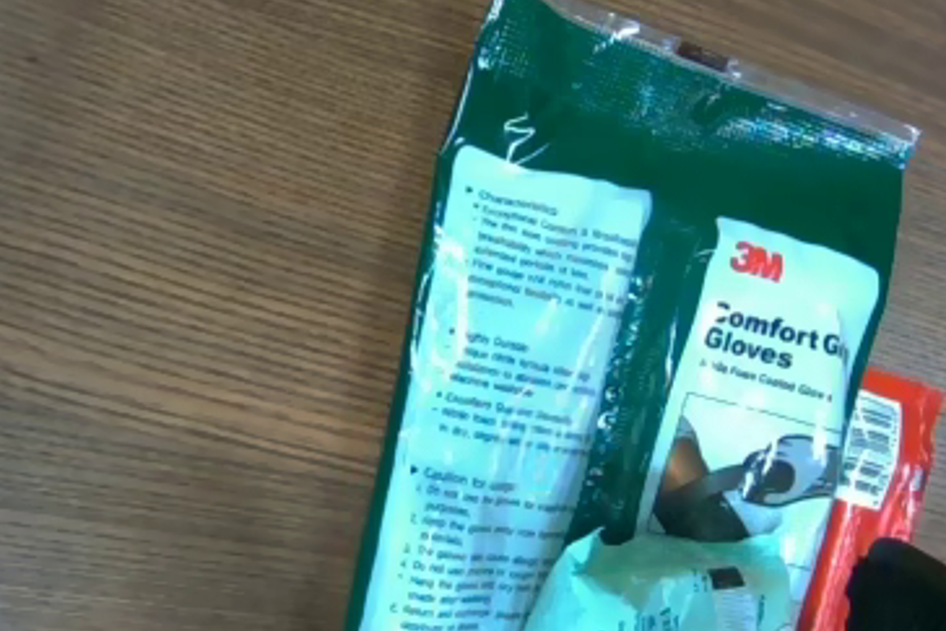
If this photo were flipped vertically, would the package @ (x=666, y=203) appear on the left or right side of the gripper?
right
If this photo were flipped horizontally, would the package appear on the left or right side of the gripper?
left
